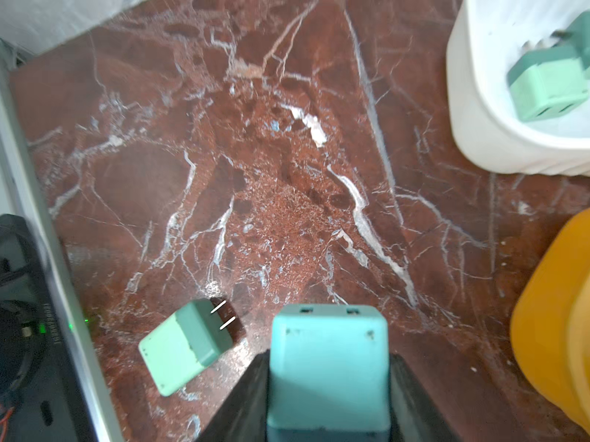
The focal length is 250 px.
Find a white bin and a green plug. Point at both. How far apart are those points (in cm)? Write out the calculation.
White bin: at (514, 146), depth ≈ 15.9 cm
Green plug: at (187, 341), depth ≈ 16.4 cm
Offset in the image plane ≈ 24.4 cm
Depth offset = 16.4 − 15.9 = 0.5 cm
Straight-line distance = √(offset in the image plane² + depth offset²) = √(24.4² + 0.5²) = 24.4 cm
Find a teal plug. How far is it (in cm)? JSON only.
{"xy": [546, 80], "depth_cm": 19.2}
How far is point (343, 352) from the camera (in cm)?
7.7
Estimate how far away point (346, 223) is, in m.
0.204
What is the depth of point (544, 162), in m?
0.169
